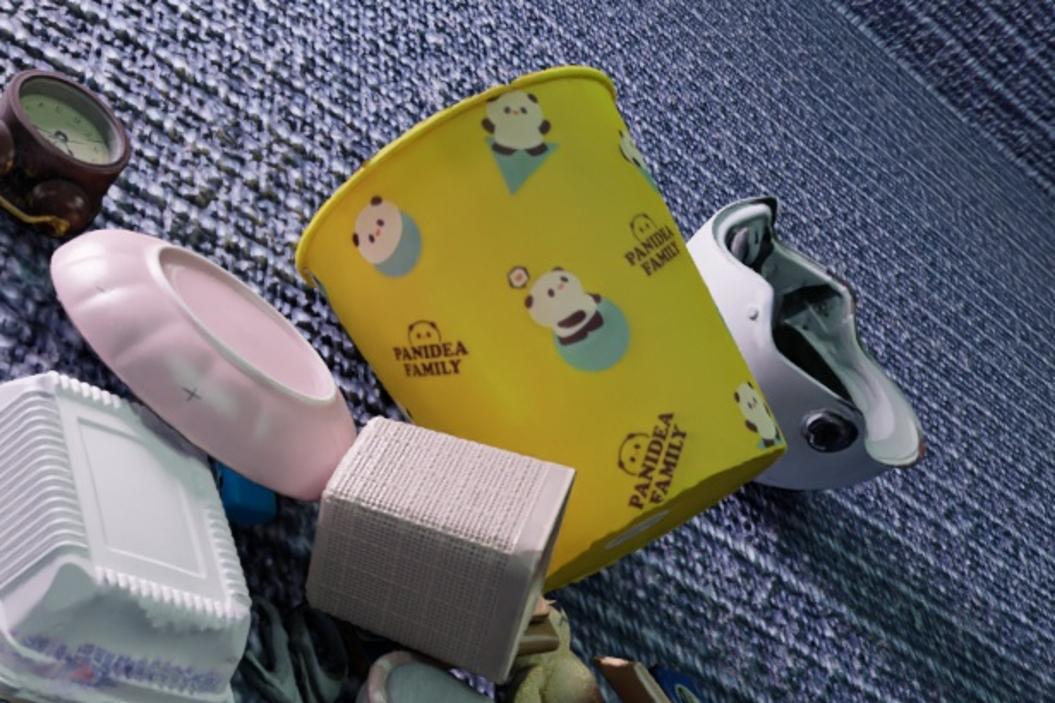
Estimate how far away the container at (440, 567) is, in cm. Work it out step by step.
Edge pixels: (318, 505), (548, 570)
Real span: about 12.0 cm
Span in the image = sqrt((548 - 318)^2 + (570 - 505)^2) = 239 px
Focal length: about 1570 px
Distance from the camera = focal length * real span / span in the image = 1570 * 12.0 / 239 = 78.8 cm
